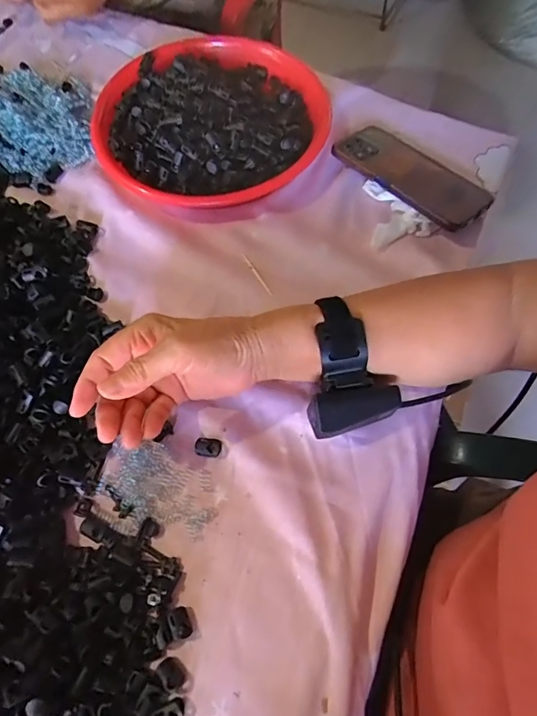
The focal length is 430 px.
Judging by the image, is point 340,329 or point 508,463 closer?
point 340,329

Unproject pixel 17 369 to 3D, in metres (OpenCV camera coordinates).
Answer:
(-0.208, 0.010, 0.359)

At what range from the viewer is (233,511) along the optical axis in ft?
1.101

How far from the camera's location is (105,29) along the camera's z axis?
0.581m

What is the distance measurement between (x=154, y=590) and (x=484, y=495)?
12.09 inches

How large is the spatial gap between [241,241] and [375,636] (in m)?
0.354

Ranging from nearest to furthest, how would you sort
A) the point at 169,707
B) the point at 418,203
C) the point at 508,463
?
the point at 169,707
the point at 508,463
the point at 418,203

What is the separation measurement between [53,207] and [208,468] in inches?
12.75

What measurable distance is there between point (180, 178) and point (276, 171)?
9.9 centimetres

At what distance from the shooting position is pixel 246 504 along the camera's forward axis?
1.107 ft

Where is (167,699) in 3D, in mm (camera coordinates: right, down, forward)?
(-66, 223, 283)

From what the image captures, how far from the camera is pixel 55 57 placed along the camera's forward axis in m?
0.555

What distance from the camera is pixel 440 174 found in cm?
44.6

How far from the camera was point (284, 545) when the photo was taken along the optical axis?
0.324 m

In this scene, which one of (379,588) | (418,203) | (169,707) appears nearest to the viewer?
(169,707)

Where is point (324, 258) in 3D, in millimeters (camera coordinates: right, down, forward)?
(53, -95, 417)

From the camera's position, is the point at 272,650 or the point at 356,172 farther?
the point at 356,172

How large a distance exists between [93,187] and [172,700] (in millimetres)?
458

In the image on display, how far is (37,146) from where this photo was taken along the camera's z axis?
1.543 ft

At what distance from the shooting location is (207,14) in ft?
2.217

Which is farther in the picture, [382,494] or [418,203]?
[418,203]

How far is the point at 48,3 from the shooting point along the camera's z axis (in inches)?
21.27

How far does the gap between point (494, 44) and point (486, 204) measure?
118.4 centimetres
